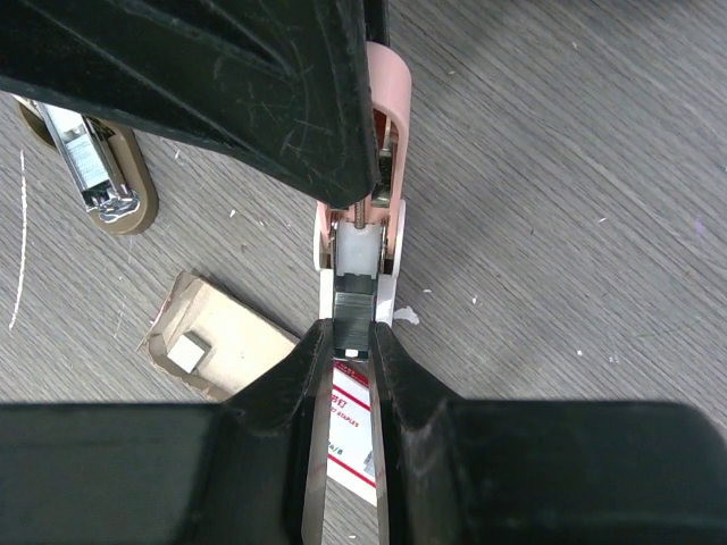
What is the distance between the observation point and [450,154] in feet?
0.567

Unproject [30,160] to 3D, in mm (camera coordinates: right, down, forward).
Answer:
(-145, -52, 196)

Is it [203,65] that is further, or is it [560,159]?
[560,159]

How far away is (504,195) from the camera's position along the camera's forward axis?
171 mm

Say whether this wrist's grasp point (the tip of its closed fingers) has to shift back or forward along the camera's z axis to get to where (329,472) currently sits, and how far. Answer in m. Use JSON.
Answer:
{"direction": "forward", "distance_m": 0.025}

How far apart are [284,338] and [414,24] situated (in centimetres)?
13.4

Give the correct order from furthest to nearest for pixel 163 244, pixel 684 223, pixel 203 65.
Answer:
pixel 163 244 > pixel 684 223 > pixel 203 65

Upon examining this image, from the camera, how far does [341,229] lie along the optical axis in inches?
5.28

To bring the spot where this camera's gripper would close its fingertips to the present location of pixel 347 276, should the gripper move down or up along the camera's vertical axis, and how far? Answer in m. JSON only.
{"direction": "up", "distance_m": 0.018}

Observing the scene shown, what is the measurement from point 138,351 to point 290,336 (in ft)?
0.231

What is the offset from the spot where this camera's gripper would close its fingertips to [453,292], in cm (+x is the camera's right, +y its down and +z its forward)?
(4.0, -1.2, 2.6)

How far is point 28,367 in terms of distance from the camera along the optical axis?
20.1 cm

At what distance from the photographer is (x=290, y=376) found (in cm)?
9.5

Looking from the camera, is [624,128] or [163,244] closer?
[624,128]

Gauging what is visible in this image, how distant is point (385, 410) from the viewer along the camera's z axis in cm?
7.8

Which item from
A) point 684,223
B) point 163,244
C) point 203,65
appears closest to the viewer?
point 203,65

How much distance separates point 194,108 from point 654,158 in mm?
163

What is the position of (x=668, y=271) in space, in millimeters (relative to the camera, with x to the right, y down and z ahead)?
(116, -2, 165)

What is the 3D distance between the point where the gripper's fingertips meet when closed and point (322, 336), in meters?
0.025

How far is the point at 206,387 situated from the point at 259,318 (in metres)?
0.038

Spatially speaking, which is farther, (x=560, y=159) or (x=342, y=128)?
(x=560, y=159)

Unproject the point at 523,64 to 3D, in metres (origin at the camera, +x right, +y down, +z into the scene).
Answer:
(0.063, -0.081, 0.167)

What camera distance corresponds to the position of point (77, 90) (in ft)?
0.230

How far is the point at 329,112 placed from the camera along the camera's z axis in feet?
0.251

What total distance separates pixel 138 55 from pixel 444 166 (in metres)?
0.123

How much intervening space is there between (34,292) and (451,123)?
19.5 cm

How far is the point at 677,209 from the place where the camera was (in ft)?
0.536
